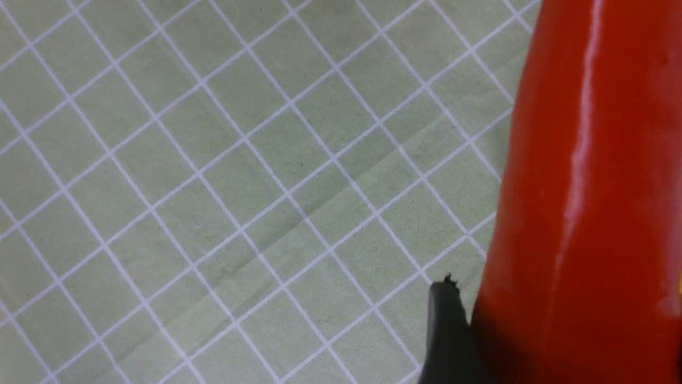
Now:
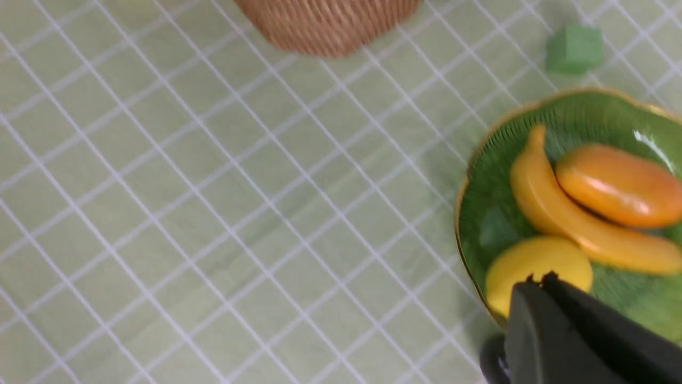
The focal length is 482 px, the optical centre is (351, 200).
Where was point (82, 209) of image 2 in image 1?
[72, 193]
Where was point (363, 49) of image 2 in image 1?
out of view
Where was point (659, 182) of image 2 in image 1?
out of view
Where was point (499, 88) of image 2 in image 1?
hidden
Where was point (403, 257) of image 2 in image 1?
[455, 272]
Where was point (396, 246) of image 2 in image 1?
[447, 258]
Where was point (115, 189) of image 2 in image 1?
[108, 169]
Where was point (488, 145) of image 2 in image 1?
hidden
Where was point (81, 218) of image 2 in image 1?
[71, 202]
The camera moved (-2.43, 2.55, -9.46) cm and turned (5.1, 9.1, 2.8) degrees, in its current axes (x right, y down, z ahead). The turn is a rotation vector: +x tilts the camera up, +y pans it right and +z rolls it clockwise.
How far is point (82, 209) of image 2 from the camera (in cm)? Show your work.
Match in image 1: (72, 193)
Lens distortion: small
Corrected for the turn = (72, 193) rotated by (-5.1, -9.1, -2.8) degrees = (-42, 255)
Parallax in x = -42 - 82 = -124 px
Pixels from centre = -42 - 351 = -393 px
Depth = (focal length · move right - pixels from centre · move ahead) / parallax = (482 · (-2.43) - (-393) · (-9.46)) / (-124) = (-1171.26 - 3717.78) / (-124) = -4889.04 / (-124) = 39.4 cm
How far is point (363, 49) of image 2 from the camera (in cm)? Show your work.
Match in image 1: out of view, so can't triangulate
Depth by eye ≈ 44.9 cm
